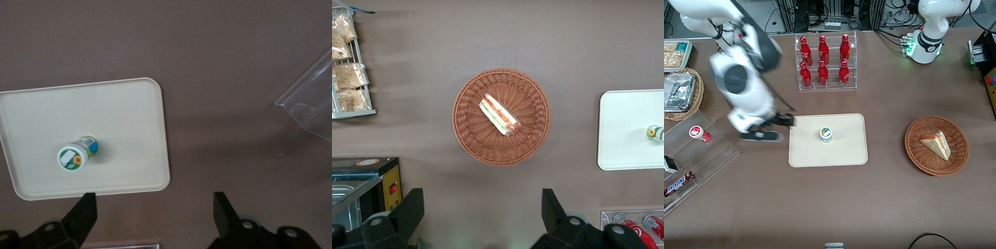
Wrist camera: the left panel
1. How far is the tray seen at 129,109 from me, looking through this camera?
Maybe 45.4 cm.
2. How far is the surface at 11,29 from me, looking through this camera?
Maybe 42.3 cm.
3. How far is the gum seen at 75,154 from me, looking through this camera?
Maybe 38.9 cm.
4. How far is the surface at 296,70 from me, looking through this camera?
Maybe 43.3 cm.
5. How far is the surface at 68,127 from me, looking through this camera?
Maybe 46.4 cm.
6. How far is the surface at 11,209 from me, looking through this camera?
Maybe 51.0 cm.
